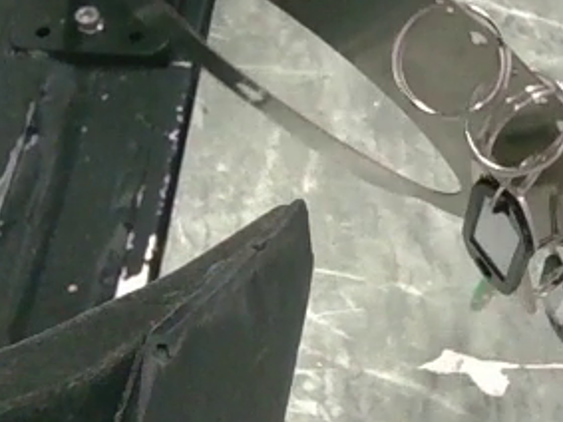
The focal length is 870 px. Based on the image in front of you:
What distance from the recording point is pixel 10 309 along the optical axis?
359 millimetres

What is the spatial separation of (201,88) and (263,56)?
0.106ft

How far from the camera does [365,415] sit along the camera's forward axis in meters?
0.33

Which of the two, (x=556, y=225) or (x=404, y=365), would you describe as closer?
(x=556, y=225)

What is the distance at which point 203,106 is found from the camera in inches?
15.87

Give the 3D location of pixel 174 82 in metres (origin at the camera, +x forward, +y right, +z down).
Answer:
(0.408, -0.046, -0.058)

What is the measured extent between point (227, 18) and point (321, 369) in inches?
7.18

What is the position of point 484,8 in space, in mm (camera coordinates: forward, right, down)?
(419, 100, -101)

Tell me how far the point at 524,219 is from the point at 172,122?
0.22 m

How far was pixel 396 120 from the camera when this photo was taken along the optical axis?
15.38 inches

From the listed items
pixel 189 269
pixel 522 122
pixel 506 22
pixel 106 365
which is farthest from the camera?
pixel 506 22

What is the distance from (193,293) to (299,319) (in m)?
0.04

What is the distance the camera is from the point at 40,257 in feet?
1.21

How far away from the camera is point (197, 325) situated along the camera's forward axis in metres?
0.10

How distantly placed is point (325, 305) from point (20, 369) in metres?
0.26

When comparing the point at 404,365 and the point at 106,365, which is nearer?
the point at 106,365

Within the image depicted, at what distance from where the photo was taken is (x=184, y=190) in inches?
15.05

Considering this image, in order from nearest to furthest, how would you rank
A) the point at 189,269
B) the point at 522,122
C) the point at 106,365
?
the point at 106,365, the point at 189,269, the point at 522,122

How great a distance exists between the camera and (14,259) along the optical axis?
36.9 centimetres

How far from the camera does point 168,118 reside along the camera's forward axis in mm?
400

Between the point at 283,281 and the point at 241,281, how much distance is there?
0.072 ft

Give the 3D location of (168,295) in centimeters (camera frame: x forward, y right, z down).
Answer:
(11.0, -1.2, 1.0)
